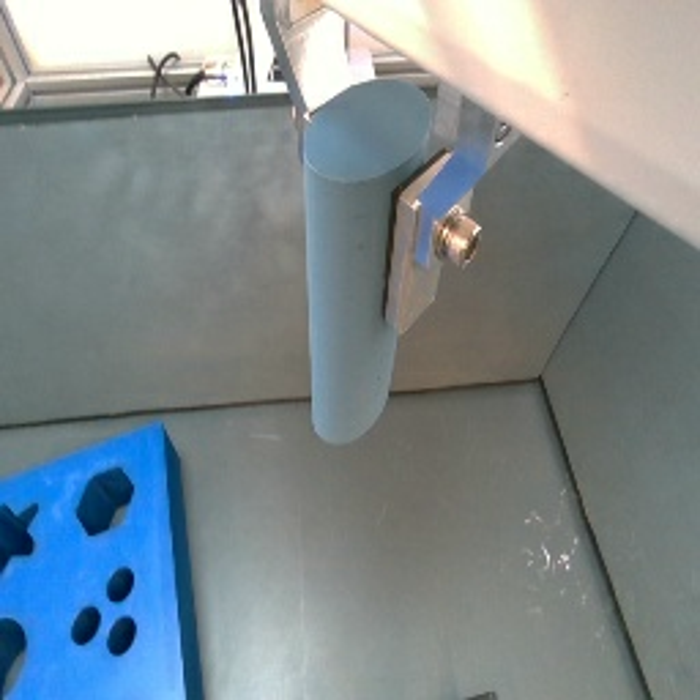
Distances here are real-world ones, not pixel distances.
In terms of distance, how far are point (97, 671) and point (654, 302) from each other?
1.562 ft

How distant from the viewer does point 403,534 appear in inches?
14.49

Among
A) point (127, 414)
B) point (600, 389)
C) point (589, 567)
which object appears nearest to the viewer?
point (589, 567)

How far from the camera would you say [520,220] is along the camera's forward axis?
0.400 metres

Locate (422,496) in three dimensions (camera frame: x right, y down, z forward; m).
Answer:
(0.072, 0.096, 0.384)

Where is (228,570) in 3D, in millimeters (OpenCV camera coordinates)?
(-94, 135, 353)

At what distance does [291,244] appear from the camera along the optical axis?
0.402 m

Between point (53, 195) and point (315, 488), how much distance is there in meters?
0.311

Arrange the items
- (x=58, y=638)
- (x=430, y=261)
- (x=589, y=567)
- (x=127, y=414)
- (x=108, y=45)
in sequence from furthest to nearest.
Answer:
(x=108, y=45)
(x=127, y=414)
(x=589, y=567)
(x=58, y=638)
(x=430, y=261)

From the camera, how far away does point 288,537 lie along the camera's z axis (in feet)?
1.203

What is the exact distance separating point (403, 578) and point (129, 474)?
0.230 metres

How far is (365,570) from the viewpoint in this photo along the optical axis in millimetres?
354

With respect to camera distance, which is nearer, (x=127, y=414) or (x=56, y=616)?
(x=56, y=616)

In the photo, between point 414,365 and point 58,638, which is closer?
point 58,638

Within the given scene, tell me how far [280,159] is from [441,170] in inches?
12.32

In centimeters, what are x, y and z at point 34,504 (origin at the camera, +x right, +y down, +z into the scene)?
(-23.9, 8.8, 32.9)

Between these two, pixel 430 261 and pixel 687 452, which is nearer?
pixel 430 261

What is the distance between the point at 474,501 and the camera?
38.2 centimetres

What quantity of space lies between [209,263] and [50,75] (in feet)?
2.057

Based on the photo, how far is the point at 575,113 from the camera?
6.4cm

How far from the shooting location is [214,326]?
0.409 metres

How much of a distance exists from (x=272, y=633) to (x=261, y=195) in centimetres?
28.1

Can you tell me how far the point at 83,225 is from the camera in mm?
390
